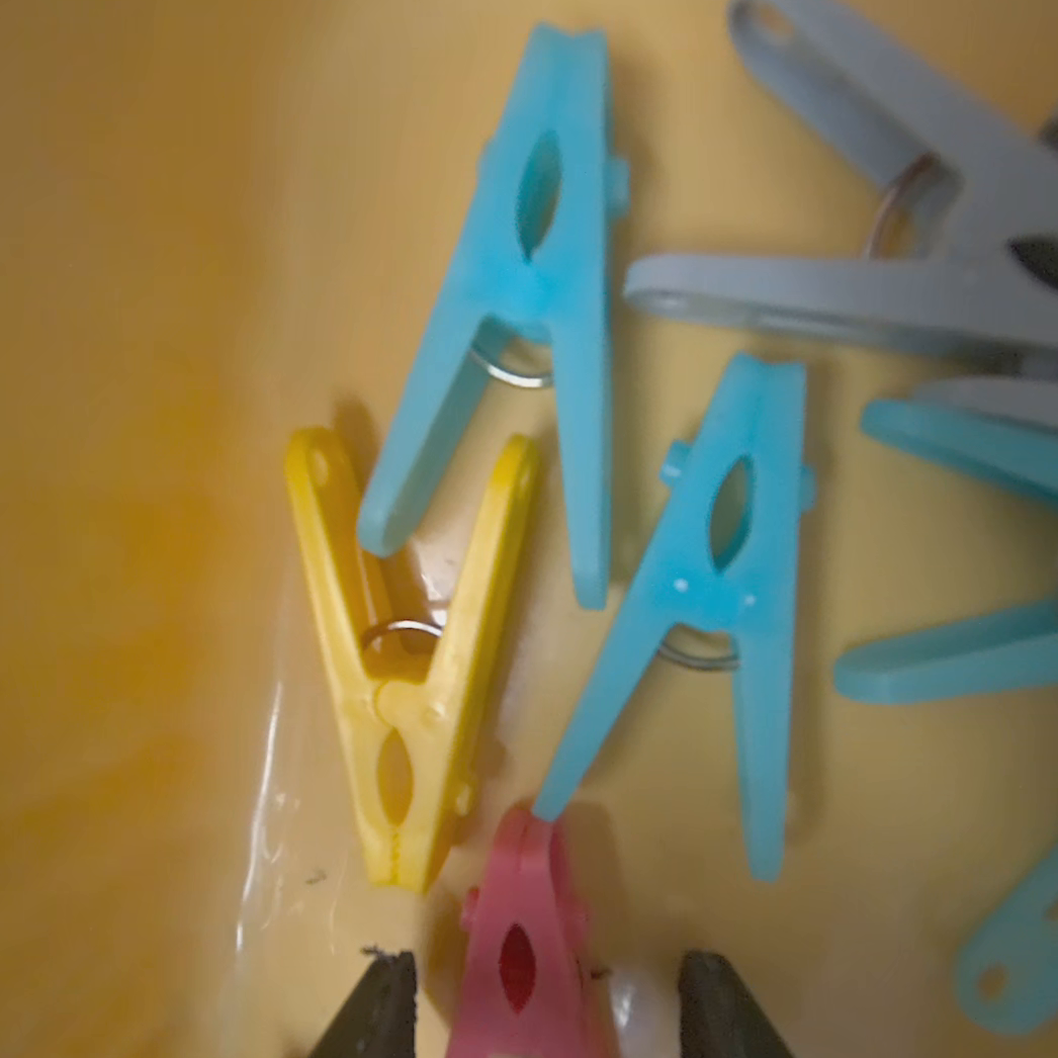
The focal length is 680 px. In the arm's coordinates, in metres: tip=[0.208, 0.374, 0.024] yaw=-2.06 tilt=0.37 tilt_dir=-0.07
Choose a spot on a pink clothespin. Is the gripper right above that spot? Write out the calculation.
Pink clothespin: pixel (521, 1011)
Where the gripper would land: (550, 982)
Offset right in the image ~ -0.002 m
Offset up in the image ~ 0.000 m
Image right, in the arm's axes = (cos(yaw), sin(yaw)) = (cos(-2.06), sin(-2.06)) = (-0.470, -0.883)
Image up, in the arm's axes = (-sin(yaw), cos(yaw)) = (0.883, -0.470)
Move = offset right * image right + offset up * image up = -0.002 * (-0.470, -0.883) + 0.000 * (0.883, -0.470) = (0.001, 0.002) m
New position = tip + move = (0.208, 0.374) + (0.001, 0.002) = (0.209, 0.376) m
Distance to move = sqrt(0.001**2 + 0.002**2) = 0.002 m
Lined up (within 0.02 m)? 0.002 < 0.02, so yes
